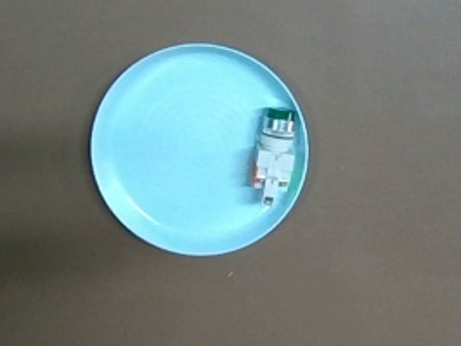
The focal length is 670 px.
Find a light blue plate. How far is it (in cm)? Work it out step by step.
Location: (177, 123)
Opposite edges: (90, 149), (307, 149)
Apparent size = 307 − 90 = 217 px
Actual size ≈ 18.5 cm
Depth = focal length × actual size ÷ apparent size = 670 × 18.5 ÷ 217 = 57.1 cm
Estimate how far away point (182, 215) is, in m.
0.594
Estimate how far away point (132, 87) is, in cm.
57.3
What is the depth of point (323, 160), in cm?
58.9
